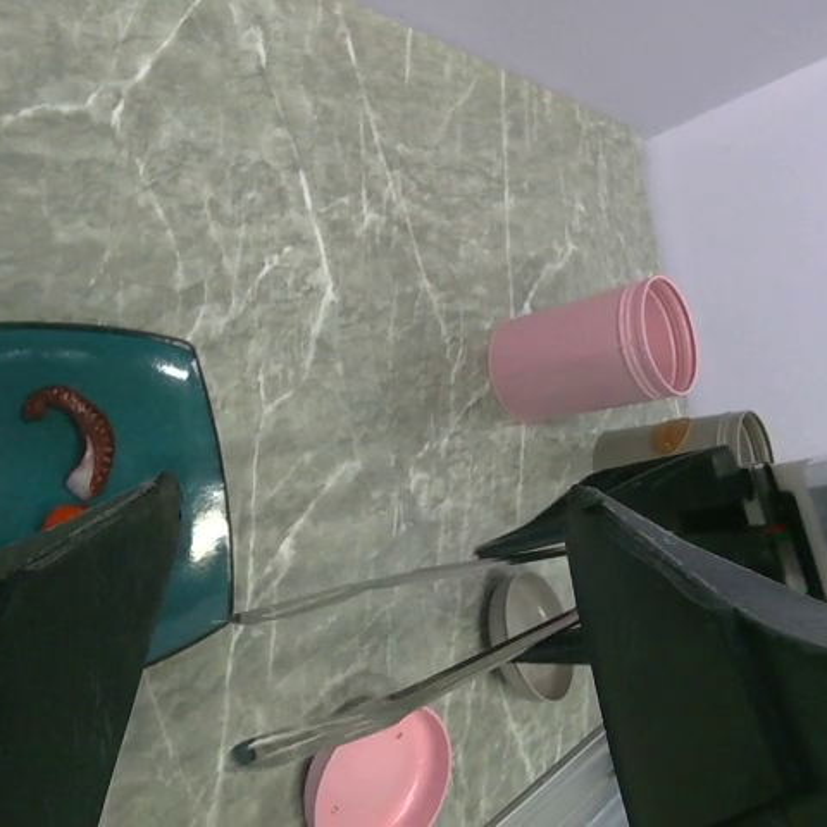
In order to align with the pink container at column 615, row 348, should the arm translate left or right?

That's right.

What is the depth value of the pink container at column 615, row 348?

I'd say 546 millimeters.

